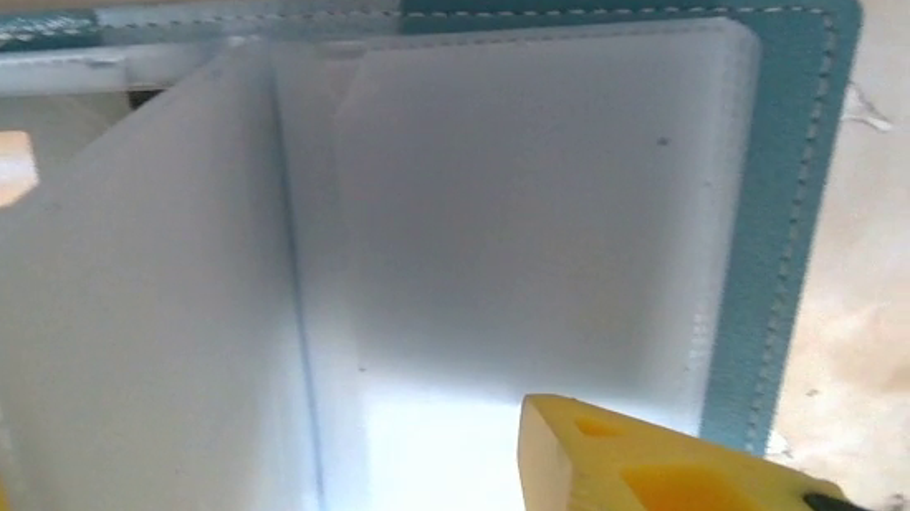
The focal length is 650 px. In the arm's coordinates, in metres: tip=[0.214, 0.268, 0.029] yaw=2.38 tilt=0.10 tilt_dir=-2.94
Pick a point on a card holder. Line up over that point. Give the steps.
Card holder: at (803, 189)
Spot straight below the gripper: (377, 352)
Offset right in the image ≈ 0.067 m
Offset up in the image ≈ 0.030 m
Image right, in the arm's axes = (cos(yaw), sin(yaw)) = (cos(2.38), sin(2.38)) = (-0.724, 0.690)
Image up, in the arm's axes = (-sin(yaw), cos(yaw)) = (-0.690, -0.724)
Move = offset right × image right + offset up × image up = 0.067 × (-0.724, 0.690) + 0.030 × (-0.690, -0.724) = (-0.069, 0.025) m
New position = tip + move = (0.214, 0.268) + (-0.069, 0.025) = (0.145, 0.293) m
Distance to move = √((-0.069)² + 0.025²) = 0.073 m
Lined up already (within 0.02 m)? 0.073 ≥ 0.02, so no
